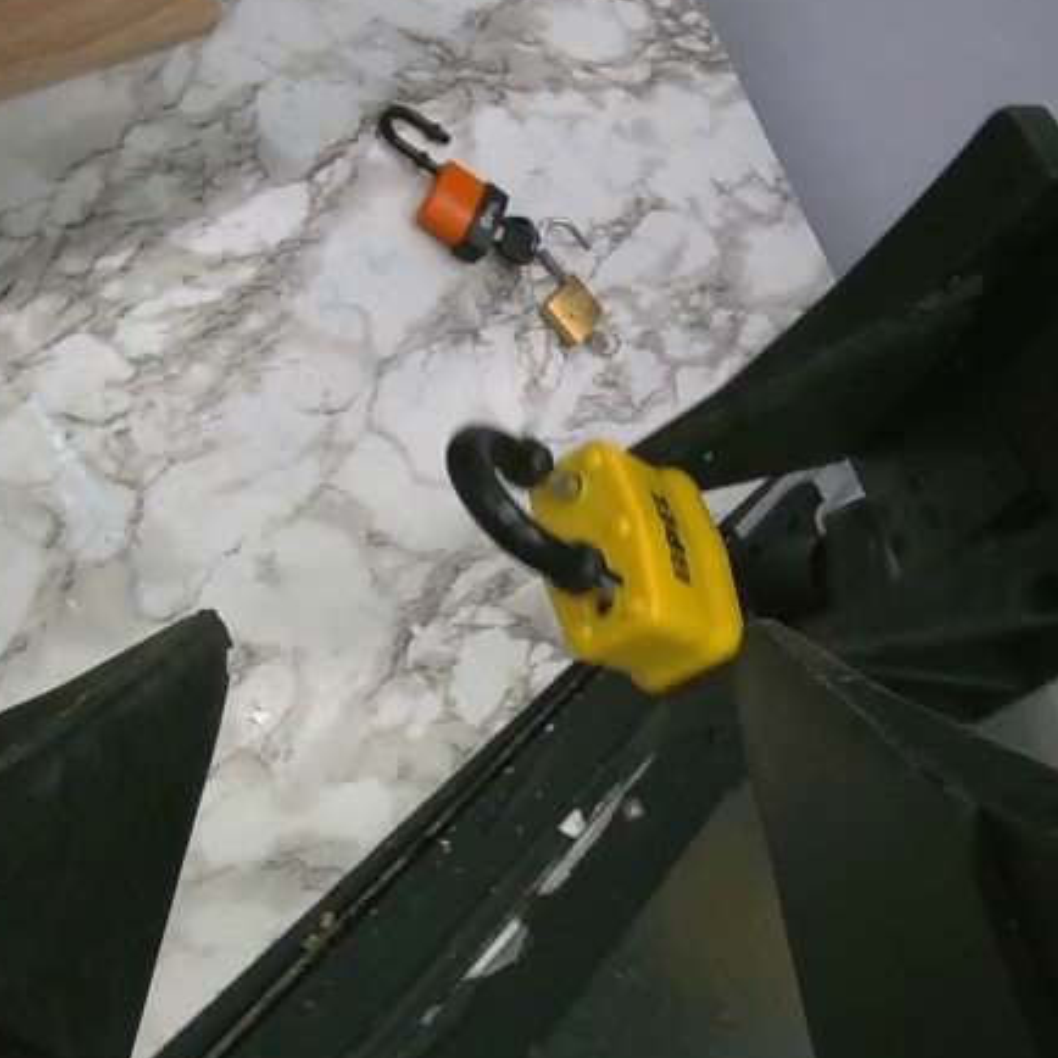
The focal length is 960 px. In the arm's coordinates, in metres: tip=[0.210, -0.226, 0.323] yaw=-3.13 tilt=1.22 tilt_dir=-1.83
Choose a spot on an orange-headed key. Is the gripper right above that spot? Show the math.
Orange-headed key: pixel (454, 213)
Going straight down, the gripper lands at: (65, 720)
Gap right in the image ≈ 0.164 m
Gap up in the image ≈ 0.281 m
Image right, in the arm's axes = (cos(yaw), sin(yaw)) = (cos(-3.13), sin(-3.13)) = (-1.000, -0.012)
Image up, in the arm's axes = (-sin(yaw), cos(yaw)) = (0.012, -1.000)
Move = gap right × image right + gap up × image up = 0.164 × (-1.000, -0.012) + 0.281 × (0.012, -1.000) = (-0.161, -0.283) m
New position = tip + move = (0.210, -0.226) + (-0.161, -0.283) = (0.049, -0.509) m
Length of the move = √((-0.161)² + (-0.283)²) = 0.326 m
Lined up (within 0.02 m)? 0.326 ≥ 0.02, so no
